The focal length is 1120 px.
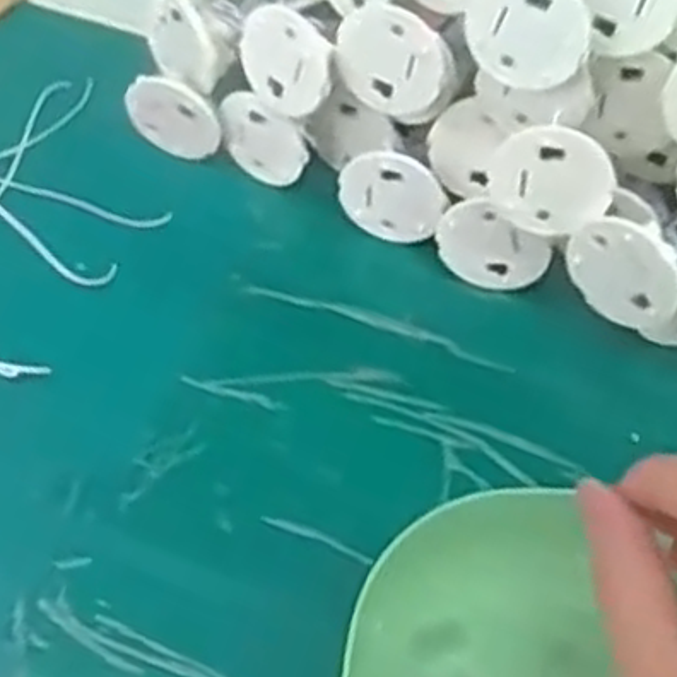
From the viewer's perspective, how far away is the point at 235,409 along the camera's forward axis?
14.74 inches

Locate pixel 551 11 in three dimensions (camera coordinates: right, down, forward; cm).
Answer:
(6.4, -9.8, 33.1)

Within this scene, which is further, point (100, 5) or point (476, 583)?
point (100, 5)

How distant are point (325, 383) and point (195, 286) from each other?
0.061 metres

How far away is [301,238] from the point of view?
41.4 centimetres

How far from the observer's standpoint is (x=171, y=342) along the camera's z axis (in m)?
0.388

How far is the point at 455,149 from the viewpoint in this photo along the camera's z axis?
392mm

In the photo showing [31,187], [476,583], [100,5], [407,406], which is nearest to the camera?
[476,583]

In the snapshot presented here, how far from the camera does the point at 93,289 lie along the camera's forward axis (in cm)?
39.8

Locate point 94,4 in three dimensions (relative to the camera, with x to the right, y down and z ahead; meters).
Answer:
(-0.107, -0.147, 0.478)

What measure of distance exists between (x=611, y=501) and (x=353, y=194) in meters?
0.159

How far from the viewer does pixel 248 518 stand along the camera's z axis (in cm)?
35.3

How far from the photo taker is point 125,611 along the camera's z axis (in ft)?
1.111

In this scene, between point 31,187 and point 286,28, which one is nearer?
point 286,28

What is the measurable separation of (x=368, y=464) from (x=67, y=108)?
19.7cm

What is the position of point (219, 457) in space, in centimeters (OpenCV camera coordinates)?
(-3.9, 3.8, 36.6)

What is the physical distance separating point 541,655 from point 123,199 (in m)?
0.220

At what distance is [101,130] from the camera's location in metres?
0.437

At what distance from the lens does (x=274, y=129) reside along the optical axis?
0.399 meters

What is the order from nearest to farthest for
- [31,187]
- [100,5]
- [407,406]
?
[407,406] → [31,187] → [100,5]

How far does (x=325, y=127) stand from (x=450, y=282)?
0.247ft

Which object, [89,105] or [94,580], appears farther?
[89,105]

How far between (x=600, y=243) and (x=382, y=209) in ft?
0.274
